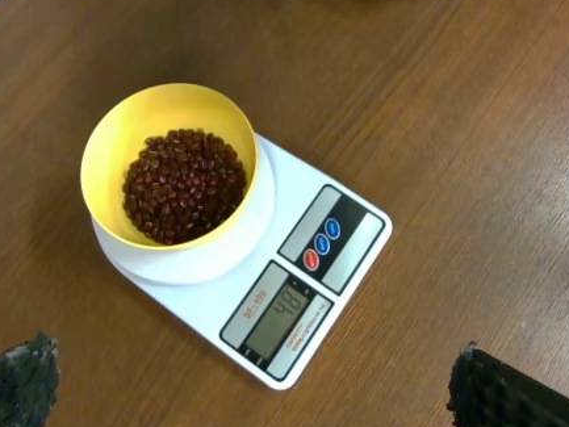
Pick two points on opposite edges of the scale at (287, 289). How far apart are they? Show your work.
True size ≈ 15.0 cm
Edges: (183, 319), (292, 156)
Size in the image = √((292 − 183)² + (319 − 156)²) = 196 px
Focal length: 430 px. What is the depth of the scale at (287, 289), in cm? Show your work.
Distance = focal length × true size ÷ size in the image = 430 × 15.0 ÷ 196 = 32.9 cm
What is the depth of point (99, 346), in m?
0.33
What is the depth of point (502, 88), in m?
0.37
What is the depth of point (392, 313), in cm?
31.7
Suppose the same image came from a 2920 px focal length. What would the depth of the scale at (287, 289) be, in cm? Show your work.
Distance = focal length × true size ÷ size in the image = 2920 × 15.0 ÷ 196 = 223.5 cm
